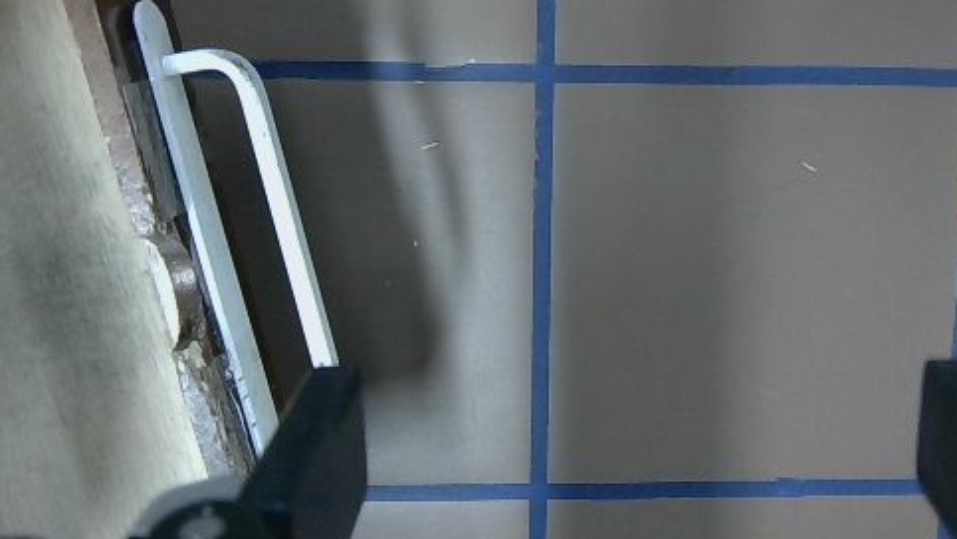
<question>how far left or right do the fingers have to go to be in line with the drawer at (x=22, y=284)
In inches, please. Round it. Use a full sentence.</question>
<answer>The sideways correction needed to align the end effector with the drawer at (x=22, y=284) is 10 in to the left.</answer>
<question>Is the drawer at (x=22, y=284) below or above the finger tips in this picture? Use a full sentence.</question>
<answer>In the picture, the drawer at (x=22, y=284) is above the finger tips.</answer>
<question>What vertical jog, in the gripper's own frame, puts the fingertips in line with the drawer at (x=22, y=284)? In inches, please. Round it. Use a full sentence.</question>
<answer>The TCP, moving up or down in the end effector's frame to center on the drawer at (x=22, y=284), needs to go 2 in down.</answer>
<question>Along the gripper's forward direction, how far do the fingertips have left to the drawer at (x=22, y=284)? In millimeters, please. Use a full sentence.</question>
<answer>Ignoring sideways offset, the drawer at (x=22, y=284) is ahead of the fingertips along the tool axis by 210 mm.</answer>
